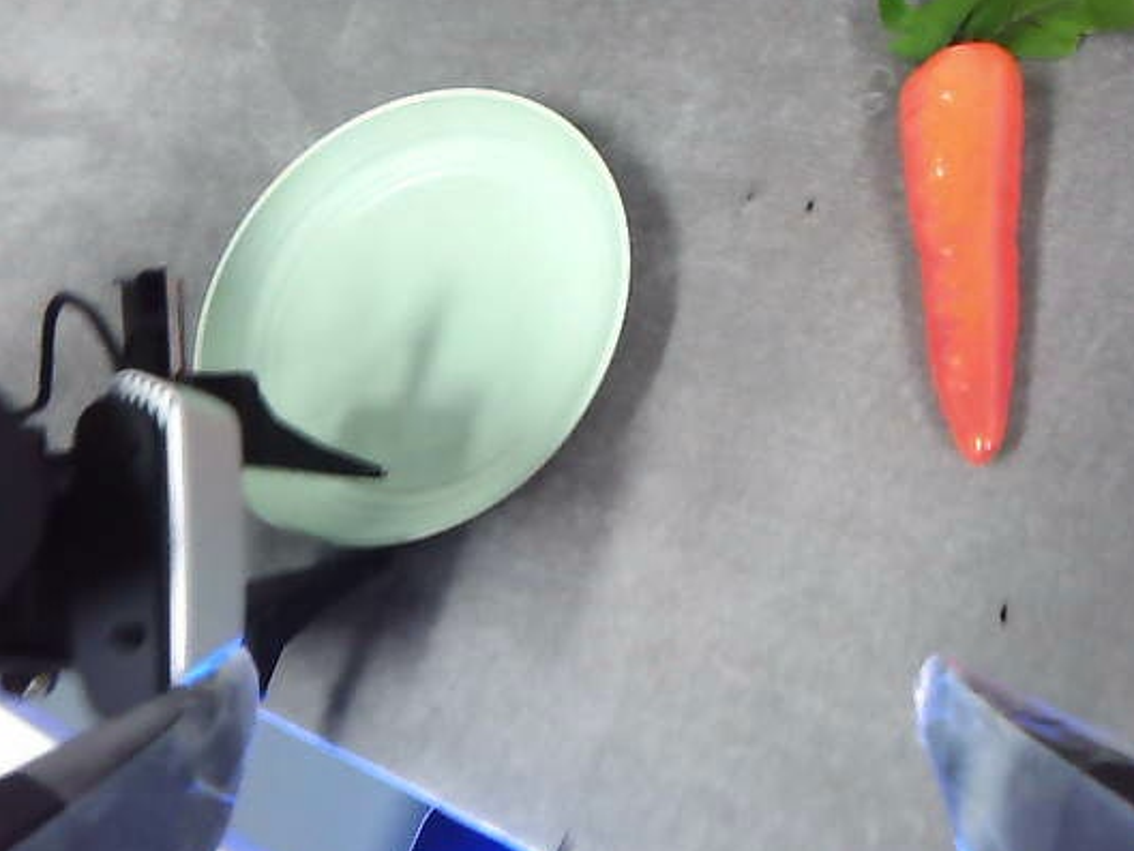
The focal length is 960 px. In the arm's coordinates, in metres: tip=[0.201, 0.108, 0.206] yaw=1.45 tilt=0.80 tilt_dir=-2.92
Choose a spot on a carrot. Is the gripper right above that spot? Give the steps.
Carrot: at (967, 35)
Where the gripper would land: (790, 794)
Offset right in the image ≈ 0.080 m
Offset up in the image ≈ 0.243 m
Image right, in the arm's axes = (cos(yaw), sin(yaw)) = (cos(1.45), sin(1.45)) = (0.121, 0.993)
Image up, in the arm's axes = (-sin(yaw), cos(yaw)) = (-0.993, 0.121)
Move = offset right × image right + offset up × image up = 0.080 × (0.121, 0.993) + 0.243 × (-0.993, 0.121) = (-0.232, 0.109) m
Target = tip + move = (0.201, 0.108) + (-0.232, 0.109) = (-0.031, 0.217) m
Length of the move = √((-0.232)² + 0.109²) = 0.256 m
Lined up (within 0.02 m)? 0.256 ≥ 0.02, so no
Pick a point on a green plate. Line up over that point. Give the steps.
Green plate: at (419, 288)
Where the gripper would land: (790, 794)
Offset right in the image ≈ -0.145 m
Offset up in the image ≈ 0.211 m
Image right, in the arm's axes = (cos(yaw), sin(yaw)) = (cos(1.45), sin(1.45)) = (0.121, 0.993)
Image up, in the arm's axes = (-sin(yaw), cos(yaw)) = (-0.993, 0.121)
Move = offset right × image right + offset up × image up = -0.145 × (0.121, 0.993) + 0.211 × (-0.993, 0.121) = (-0.227, -0.118) m
Target = tip + move = (0.201, 0.108) + (-0.227, -0.118) = (-0.026, -0.010) m
Length of the move = √((-0.227)² + (-0.118)²) = 0.256 m
Already lined up (within 0.02 m)? 0.256 ≥ 0.02, so no
